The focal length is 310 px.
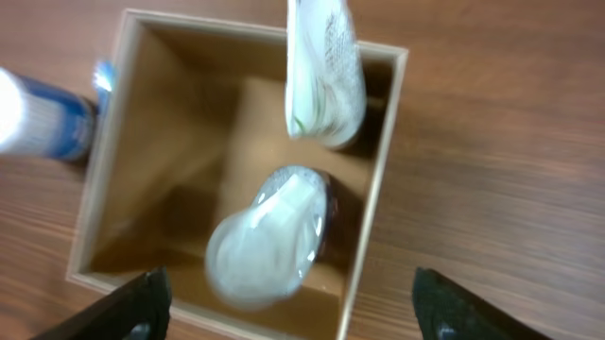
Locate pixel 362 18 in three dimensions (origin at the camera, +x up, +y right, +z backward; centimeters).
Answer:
(14.3, 6.0, -29.0)

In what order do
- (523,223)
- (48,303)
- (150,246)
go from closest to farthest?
(523,223) < (150,246) < (48,303)

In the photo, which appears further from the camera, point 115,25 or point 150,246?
point 115,25

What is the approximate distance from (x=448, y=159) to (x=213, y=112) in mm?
228

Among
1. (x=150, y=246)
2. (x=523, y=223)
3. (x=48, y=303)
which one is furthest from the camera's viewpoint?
(x=48, y=303)

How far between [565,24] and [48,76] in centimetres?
52.5

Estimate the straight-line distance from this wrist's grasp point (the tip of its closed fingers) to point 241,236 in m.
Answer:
0.073

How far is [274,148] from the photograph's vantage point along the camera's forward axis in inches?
11.72

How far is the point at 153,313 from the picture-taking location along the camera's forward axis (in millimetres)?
82

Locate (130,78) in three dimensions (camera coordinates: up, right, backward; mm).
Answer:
(64, -120, -217)

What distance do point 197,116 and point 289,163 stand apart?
0.349 ft

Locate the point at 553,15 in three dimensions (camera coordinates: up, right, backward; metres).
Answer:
(0.132, 0.218, -0.261)

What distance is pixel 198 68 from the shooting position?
0.933 feet

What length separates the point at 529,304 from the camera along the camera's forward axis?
252 mm

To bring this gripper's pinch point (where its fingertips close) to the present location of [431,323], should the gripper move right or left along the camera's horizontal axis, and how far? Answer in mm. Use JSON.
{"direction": "right", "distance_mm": 36}

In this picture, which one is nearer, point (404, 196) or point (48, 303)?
point (404, 196)

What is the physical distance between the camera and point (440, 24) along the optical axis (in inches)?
10.91

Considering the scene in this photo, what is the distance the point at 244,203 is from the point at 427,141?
0.592 feet

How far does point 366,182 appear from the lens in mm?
281

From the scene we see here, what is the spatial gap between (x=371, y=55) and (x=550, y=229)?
0.216 meters

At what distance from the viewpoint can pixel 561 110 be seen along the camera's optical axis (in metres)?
0.256

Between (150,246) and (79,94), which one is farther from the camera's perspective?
(79,94)

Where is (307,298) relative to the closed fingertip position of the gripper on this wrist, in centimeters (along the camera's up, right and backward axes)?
(-7.7, 0.7, -16.8)

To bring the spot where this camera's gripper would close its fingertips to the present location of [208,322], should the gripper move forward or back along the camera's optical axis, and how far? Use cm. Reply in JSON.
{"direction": "forward", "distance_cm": 9.0}

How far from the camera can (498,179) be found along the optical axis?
261 mm

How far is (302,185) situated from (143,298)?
112 millimetres

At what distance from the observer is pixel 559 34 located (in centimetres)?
25.9
